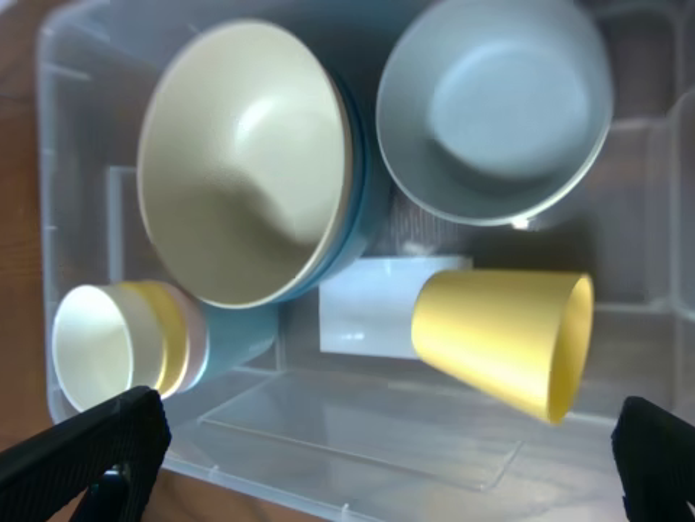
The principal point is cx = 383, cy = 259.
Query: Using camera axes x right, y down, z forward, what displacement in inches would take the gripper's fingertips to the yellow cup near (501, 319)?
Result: (2.3, -0.2, 5.4)
